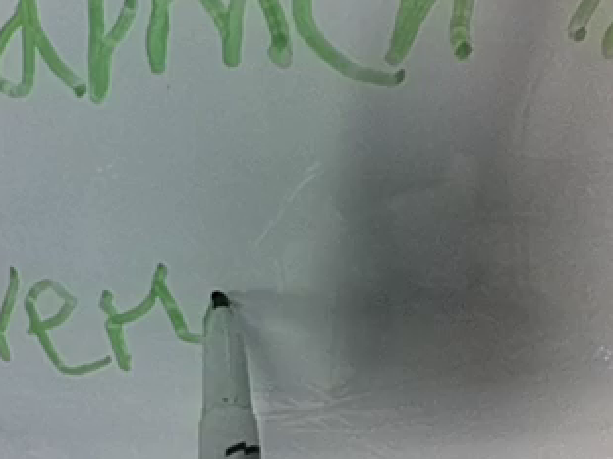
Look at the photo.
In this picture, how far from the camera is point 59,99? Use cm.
12.1 centimeters

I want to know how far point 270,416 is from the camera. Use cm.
16.0 centimeters

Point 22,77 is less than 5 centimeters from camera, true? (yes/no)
No

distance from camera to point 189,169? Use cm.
12.7 centimeters

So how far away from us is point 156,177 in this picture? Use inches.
5.1 inches

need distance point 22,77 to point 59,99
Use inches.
0.3 inches

